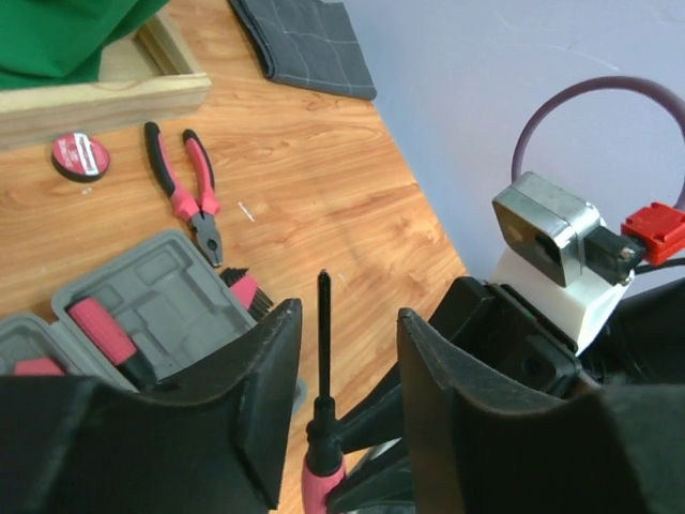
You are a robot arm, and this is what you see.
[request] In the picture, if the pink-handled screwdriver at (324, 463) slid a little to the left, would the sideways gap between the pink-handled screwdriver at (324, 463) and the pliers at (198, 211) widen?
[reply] no
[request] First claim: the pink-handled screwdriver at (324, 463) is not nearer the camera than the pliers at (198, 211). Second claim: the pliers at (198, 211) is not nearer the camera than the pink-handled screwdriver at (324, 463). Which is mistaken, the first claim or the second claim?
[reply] the first claim
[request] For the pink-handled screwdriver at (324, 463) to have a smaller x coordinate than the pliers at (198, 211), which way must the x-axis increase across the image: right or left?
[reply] left
